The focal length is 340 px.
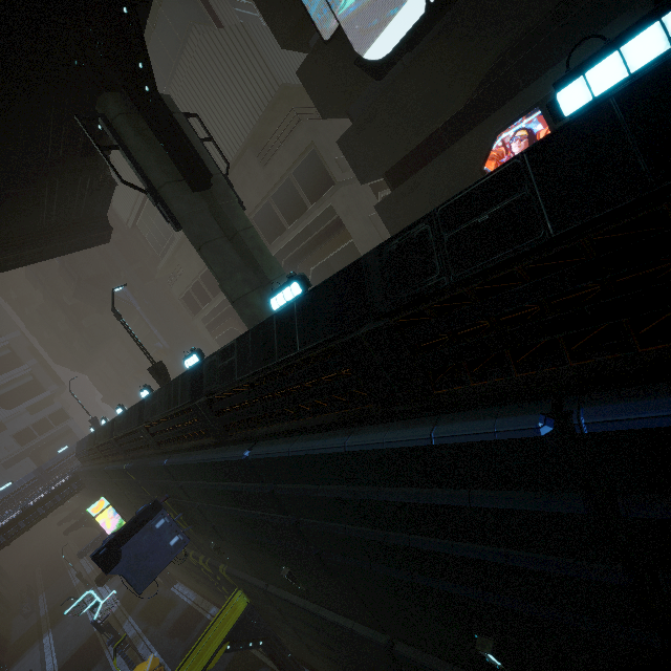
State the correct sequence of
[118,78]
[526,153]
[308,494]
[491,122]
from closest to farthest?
[526,153]
[308,494]
[118,78]
[491,122]

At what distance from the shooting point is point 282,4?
1248 centimetres

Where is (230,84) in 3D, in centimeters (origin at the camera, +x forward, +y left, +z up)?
(2036, 639, 1524)

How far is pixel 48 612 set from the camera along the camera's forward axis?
37.4 metres

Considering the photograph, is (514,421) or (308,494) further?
(308,494)

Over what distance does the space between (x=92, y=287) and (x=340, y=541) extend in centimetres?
4546

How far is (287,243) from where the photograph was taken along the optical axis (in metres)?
23.9

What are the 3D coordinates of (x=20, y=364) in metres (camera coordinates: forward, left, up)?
(61.00, 57.28, -5.24)

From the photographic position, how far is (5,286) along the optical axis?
203 ft

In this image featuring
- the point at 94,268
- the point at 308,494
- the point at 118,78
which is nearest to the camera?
the point at 308,494

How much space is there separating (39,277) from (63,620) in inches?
1658

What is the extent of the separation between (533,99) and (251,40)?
1624 cm

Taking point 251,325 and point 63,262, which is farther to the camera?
point 63,262

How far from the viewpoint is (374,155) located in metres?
13.3

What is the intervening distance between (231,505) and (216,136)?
23.3m

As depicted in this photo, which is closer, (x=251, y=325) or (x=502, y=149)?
(x=251, y=325)

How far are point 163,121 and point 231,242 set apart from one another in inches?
139

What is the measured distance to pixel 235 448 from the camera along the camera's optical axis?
801 centimetres

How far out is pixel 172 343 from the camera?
41.8 meters

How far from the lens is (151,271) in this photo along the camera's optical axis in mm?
41719

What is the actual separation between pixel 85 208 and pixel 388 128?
47.5ft

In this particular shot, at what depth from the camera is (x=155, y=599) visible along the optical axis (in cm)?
2741

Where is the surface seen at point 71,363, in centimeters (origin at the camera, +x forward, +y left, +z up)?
(6072, 4772, -503)
